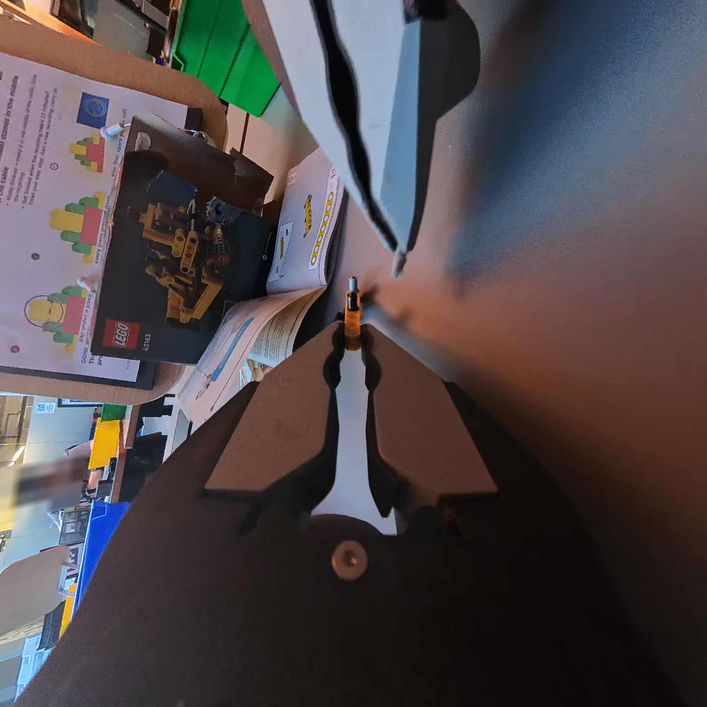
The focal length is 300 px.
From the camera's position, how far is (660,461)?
0.244 ft

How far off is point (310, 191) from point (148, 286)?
0.145 metres

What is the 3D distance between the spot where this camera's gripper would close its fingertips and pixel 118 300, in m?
0.179

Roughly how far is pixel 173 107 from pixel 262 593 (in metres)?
0.413

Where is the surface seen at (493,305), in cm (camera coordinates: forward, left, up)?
(11.3, -5.4, 1.8)

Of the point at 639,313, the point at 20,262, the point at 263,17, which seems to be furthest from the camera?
the point at 20,262

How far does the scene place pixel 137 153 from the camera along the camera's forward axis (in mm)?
207

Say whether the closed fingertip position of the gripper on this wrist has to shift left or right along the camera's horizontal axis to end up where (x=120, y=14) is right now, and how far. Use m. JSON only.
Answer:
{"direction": "left", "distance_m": 3.250}

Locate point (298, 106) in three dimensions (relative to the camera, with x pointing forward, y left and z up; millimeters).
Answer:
(117, 22, 97)

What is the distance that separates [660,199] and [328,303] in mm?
158

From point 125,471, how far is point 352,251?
78.29 inches

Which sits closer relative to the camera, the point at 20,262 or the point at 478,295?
the point at 478,295

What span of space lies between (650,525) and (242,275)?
287 millimetres

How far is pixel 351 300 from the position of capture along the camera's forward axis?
150 millimetres

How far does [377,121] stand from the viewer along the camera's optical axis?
0.093 meters

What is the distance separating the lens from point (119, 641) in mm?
41

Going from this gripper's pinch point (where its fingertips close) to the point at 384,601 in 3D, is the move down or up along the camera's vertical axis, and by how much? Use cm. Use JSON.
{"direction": "down", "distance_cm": 5.3}

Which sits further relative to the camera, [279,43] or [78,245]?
[78,245]

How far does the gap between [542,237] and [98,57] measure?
0.439 meters

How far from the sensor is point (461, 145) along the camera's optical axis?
0.444 feet

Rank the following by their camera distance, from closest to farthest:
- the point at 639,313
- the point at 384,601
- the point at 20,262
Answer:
the point at 384,601
the point at 639,313
the point at 20,262

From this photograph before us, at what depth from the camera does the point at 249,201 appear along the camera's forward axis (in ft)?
0.999

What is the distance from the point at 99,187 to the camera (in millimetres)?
285

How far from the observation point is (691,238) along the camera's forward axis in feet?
0.249

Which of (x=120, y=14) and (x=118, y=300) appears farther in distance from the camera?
(x=120, y=14)

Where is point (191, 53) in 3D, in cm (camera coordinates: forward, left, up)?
(31.3, 17.1, 31.6)

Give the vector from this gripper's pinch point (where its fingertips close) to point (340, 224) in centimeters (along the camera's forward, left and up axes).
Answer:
(5.1, 0.8, 7.4)
